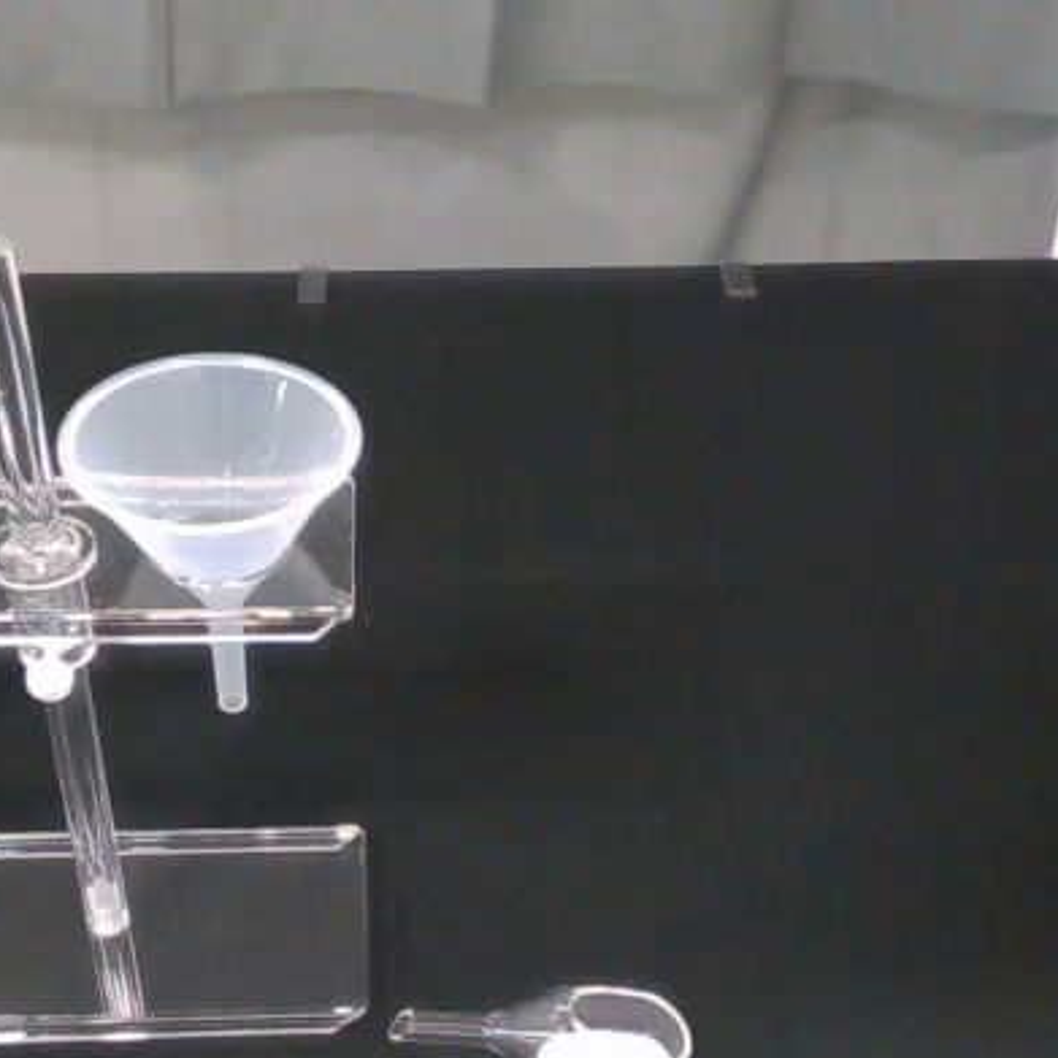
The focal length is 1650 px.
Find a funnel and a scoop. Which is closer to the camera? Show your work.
Funnel: pixel (209, 453), depth ≈ 52.1 cm
Scoop: pixel (593, 1040), depth ≈ 59.1 cm
Compare the depths: 52.1 < 59.1
Answer: funnel
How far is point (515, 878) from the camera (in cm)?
65.8
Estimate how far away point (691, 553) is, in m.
0.826
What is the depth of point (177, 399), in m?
0.517
